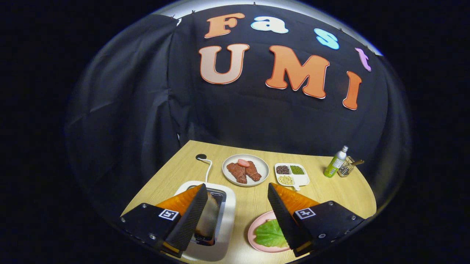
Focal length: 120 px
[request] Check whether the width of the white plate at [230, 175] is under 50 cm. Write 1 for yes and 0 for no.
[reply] 1
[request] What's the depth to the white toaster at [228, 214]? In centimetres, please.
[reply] ~16 cm.
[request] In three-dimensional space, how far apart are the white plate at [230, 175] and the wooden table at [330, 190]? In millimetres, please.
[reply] ~460 mm.
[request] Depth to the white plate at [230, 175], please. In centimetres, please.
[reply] ~45 cm.
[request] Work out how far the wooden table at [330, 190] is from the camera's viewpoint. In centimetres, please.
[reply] ~36 cm.
